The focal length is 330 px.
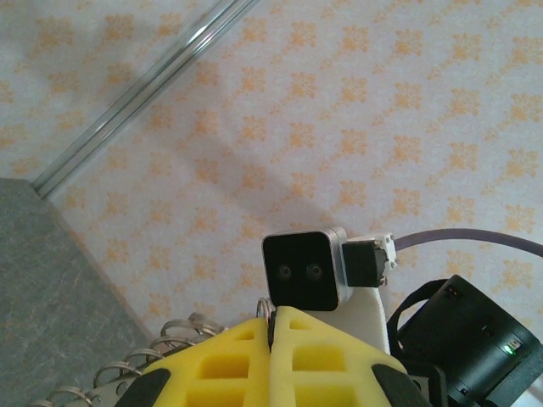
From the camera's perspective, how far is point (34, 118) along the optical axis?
0.538 meters

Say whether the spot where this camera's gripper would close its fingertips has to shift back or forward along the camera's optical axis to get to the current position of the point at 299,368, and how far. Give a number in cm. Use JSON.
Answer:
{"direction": "back", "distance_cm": 2.7}

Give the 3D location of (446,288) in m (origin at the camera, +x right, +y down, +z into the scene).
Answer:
(0.118, 0.056, 0.219)

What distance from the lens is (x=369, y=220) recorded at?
60.6 centimetres

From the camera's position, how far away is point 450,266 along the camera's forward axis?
58.6cm

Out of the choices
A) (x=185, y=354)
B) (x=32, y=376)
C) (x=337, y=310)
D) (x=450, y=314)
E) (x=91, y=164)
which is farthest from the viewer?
(x=91, y=164)

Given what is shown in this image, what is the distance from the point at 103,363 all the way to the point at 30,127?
399 mm

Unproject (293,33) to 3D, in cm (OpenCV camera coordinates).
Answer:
(4.8, -31.9, 61.9)

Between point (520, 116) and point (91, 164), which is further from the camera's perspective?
point (91, 164)

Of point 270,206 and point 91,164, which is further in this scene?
point 91,164

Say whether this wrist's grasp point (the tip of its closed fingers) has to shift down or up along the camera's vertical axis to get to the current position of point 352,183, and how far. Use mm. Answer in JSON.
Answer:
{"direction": "up", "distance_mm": 73}

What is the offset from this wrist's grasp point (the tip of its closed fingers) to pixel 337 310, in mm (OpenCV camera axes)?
(36, 22, 83)

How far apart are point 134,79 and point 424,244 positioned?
61.3cm

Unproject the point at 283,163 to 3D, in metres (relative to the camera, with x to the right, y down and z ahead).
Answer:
(0.031, -0.077, 0.627)

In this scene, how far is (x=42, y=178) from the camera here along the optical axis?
0.663 metres

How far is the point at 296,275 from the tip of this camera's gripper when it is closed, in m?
0.082

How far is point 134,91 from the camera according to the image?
63.6 cm

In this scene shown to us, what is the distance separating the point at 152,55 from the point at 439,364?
2.068 feet

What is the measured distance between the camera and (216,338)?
0.076 meters

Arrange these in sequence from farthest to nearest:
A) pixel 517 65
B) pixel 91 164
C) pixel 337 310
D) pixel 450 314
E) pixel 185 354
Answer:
pixel 91 164, pixel 517 65, pixel 450 314, pixel 337 310, pixel 185 354

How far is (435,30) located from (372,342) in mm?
607

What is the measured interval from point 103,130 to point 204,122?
199 millimetres

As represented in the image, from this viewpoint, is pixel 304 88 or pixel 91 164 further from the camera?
pixel 91 164

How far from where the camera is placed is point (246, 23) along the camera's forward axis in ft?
2.069

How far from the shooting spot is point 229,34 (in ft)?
2.086

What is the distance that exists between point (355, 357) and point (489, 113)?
647 mm

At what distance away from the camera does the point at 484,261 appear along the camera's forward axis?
0.576 meters
